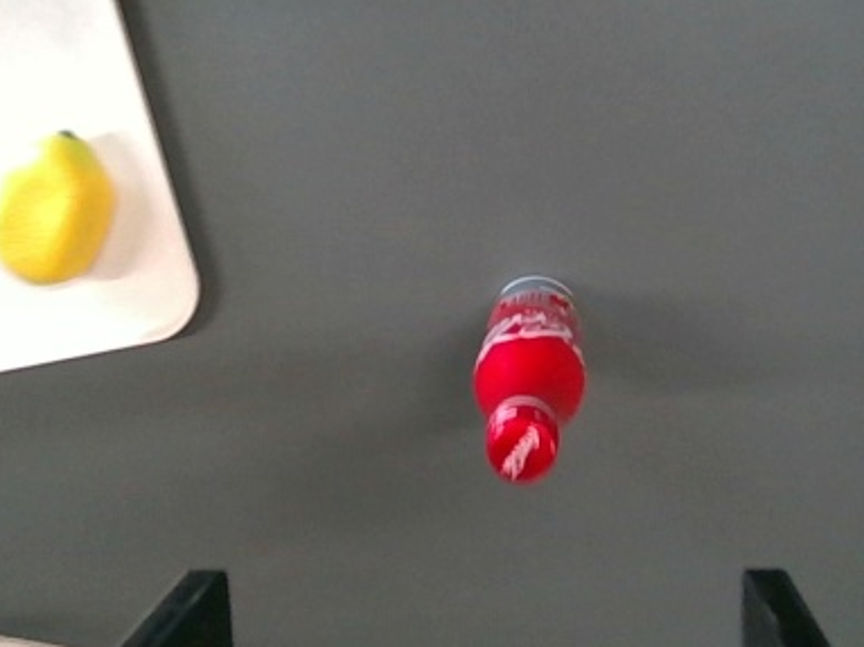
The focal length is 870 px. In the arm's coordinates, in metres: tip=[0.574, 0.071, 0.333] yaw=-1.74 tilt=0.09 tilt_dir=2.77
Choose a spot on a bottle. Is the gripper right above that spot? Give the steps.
Bottle: at (529, 377)
Where the gripper would land: (527, 252)
Error right in the picture ≈ 0.004 m
Error up in the picture ≈ -0.027 m
Picture right, in the arm's axes = (cos(yaw), sin(yaw)) = (cos(-1.74), sin(-1.74)) = (-0.168, -0.986)
Picture up, in the arm's axes = (-sin(yaw), cos(yaw)) = (0.986, -0.168)
Move = error right × picture right + error up × picture up = 0.004 × (-0.168, -0.986) + (-0.027) × (0.986, -0.168) = (-0.027, 0.001) m
Goal = tip + move = (0.574, 0.071) + (-0.027, 0.001) = (0.547, 0.072) m
Distance to move = √((-0.027)² + 0.001²) = 0.027 m
Lined up (within 0.02 m)? 0.027 ≥ 0.02, so no
